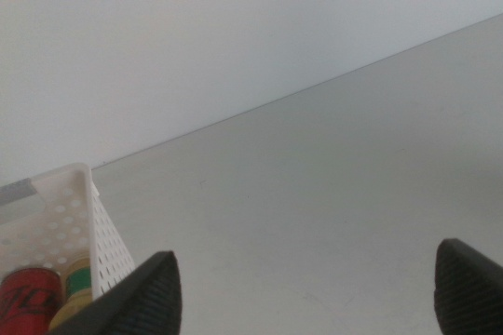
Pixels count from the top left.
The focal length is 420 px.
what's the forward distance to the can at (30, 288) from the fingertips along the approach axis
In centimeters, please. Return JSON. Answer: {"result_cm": 23.6}
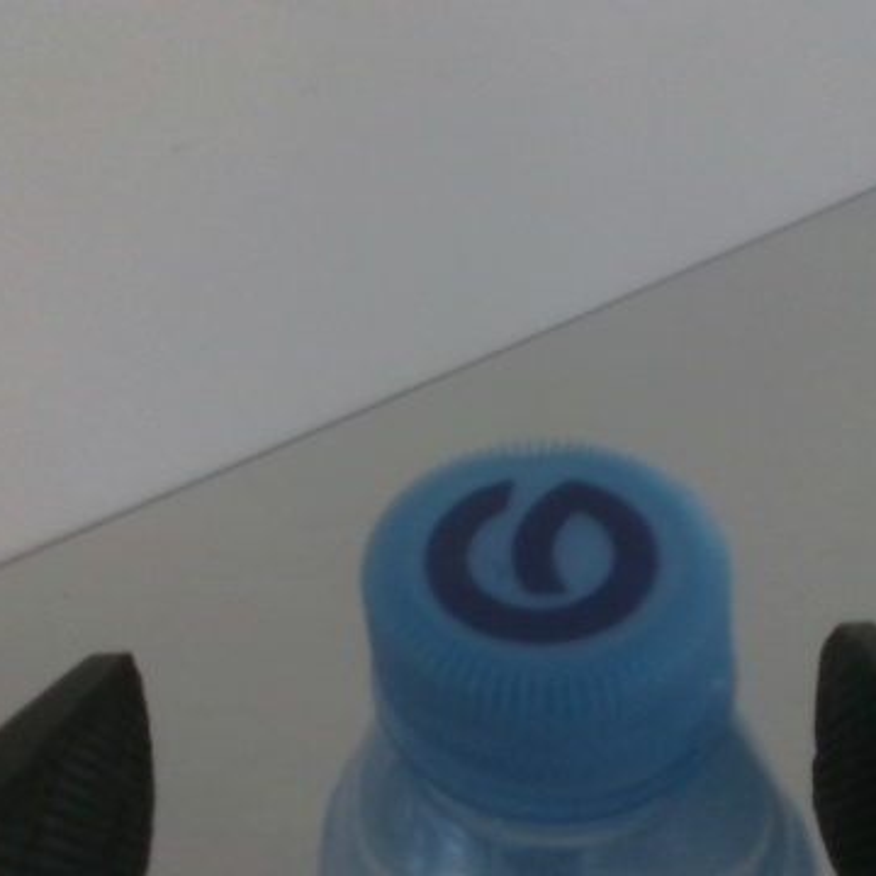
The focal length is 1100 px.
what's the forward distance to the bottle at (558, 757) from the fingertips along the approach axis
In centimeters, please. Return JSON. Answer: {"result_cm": 11.6}
